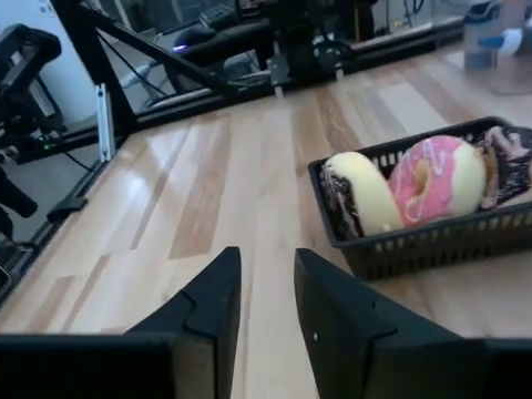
The arm's lateral step to align the jaws with the pink-frosted doughnut at [437, 182] is 5 in to the right.
The axial distance from the jaws to the pink-frosted doughnut at [437, 182] is 5 in.
